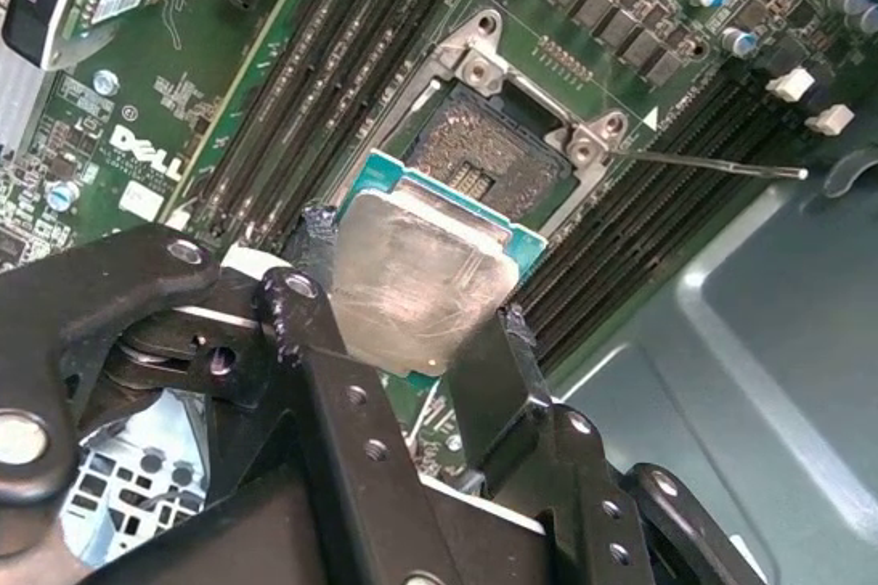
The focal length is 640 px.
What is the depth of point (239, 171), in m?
0.221
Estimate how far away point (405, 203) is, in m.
0.134
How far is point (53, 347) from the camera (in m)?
0.072
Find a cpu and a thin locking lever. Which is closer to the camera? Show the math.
Cpu: pixel (414, 278), depth ≈ 14.4 cm
Thin locking lever: pixel (703, 163), depth ≈ 21.7 cm
Compare the depths: 14.4 < 21.7
Closer: cpu
